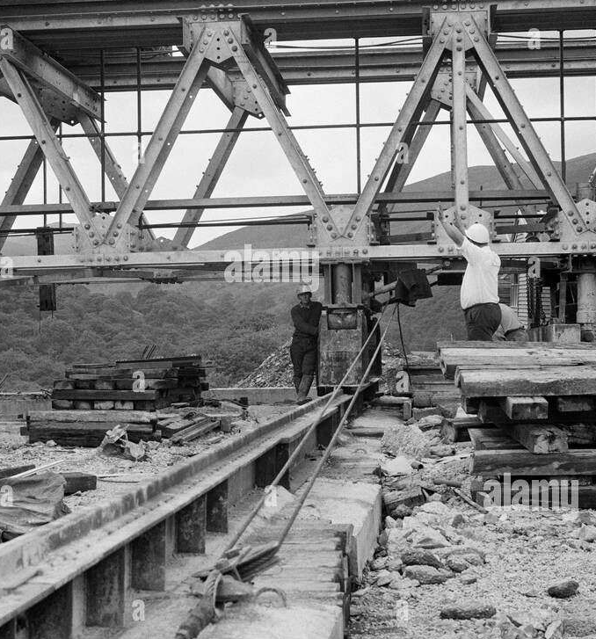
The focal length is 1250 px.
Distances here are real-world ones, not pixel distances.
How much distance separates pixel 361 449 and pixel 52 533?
23.6 feet

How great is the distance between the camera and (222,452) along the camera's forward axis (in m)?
7.71

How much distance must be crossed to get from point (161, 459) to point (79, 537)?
24.9 feet

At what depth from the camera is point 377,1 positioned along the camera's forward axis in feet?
48.1

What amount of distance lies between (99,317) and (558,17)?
32872 mm

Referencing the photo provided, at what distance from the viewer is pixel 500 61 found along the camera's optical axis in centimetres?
1725

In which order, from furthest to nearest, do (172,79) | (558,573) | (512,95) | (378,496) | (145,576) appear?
(172,79) > (512,95) > (378,496) > (558,573) > (145,576)

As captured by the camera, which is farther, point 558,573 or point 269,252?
point 269,252

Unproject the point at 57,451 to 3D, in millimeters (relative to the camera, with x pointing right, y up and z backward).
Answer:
(-2677, -1468, -13904)

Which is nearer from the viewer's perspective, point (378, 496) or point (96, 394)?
point (378, 496)

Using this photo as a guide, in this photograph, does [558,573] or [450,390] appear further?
[450,390]

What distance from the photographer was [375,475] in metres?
9.76

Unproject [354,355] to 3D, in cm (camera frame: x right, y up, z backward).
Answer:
(67, -42, -1476)

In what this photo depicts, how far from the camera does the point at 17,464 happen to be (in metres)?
12.8

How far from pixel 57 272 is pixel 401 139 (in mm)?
4771

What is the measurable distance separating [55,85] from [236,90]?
2.38 m

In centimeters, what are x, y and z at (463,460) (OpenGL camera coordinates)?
(140, -119, -1067)

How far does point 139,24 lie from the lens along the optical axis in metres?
15.0

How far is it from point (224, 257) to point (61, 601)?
11.1 meters

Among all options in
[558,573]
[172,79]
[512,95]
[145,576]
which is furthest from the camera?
[172,79]

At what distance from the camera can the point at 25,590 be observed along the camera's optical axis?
12.5ft

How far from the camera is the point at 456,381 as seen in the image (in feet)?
30.4

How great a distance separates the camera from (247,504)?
7.98 m
